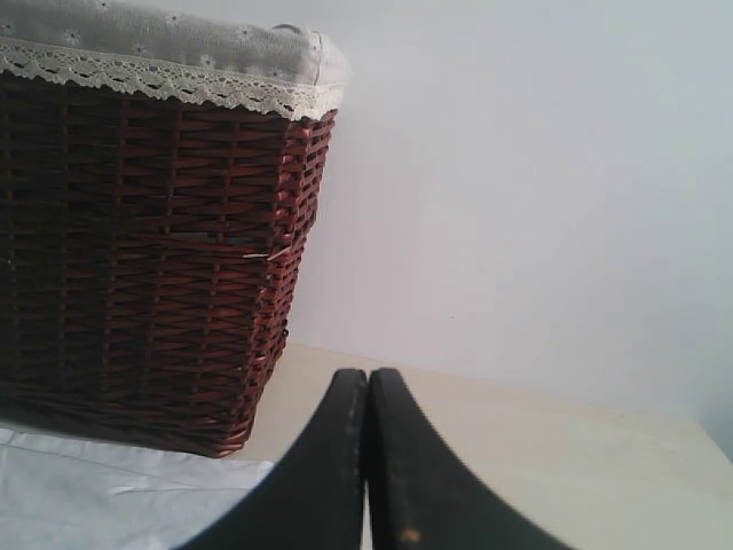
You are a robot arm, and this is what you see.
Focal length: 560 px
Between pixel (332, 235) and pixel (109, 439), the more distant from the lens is pixel (332, 235).
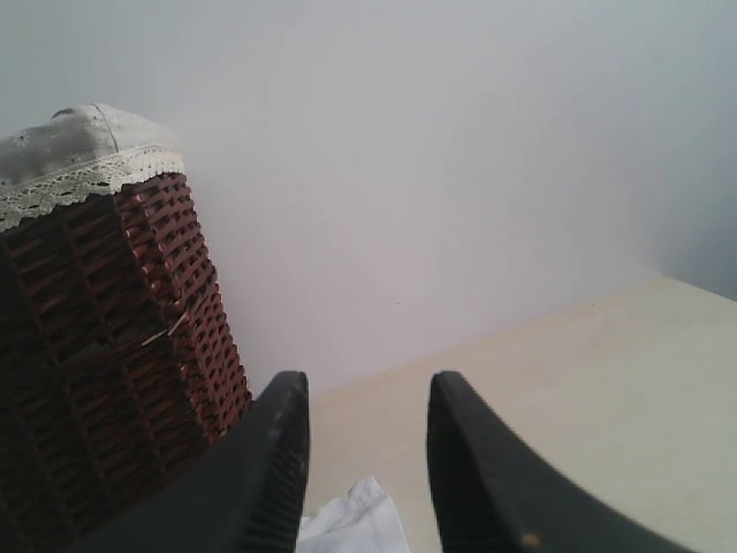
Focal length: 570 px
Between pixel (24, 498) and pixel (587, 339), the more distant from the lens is pixel (587, 339).
